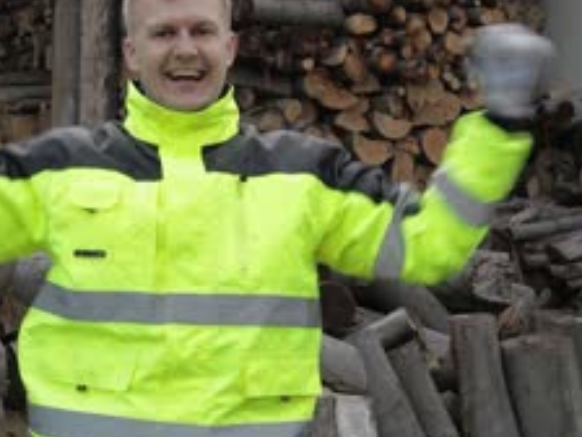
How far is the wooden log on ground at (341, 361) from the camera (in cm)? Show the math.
Edge pixels: (344, 340), (344, 393)
Real span ≈ 19.6 cm
Apparent span = 393 − 340 = 53 px
Focal length ≈ 1410 px
Depth = focal length × real span / apparent span = 1410 × 19.6 / 53 = 521.4 cm
